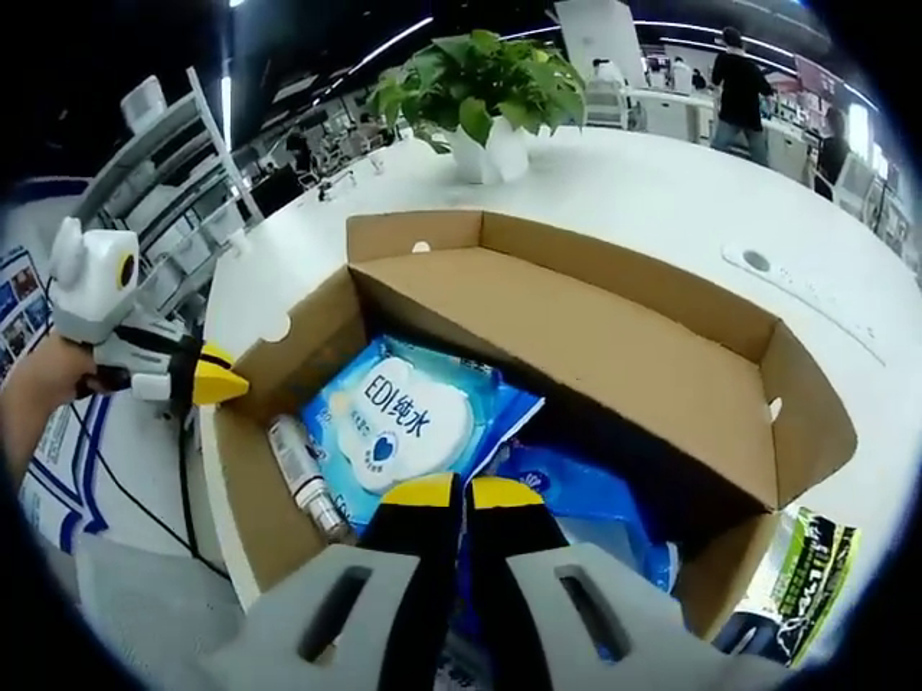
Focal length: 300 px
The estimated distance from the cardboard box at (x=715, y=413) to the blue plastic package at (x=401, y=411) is 15 centimetres.
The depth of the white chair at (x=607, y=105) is 200 centimetres.
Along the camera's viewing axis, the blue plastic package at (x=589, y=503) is 10 centimetres out.
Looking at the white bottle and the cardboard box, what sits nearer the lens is the cardboard box.
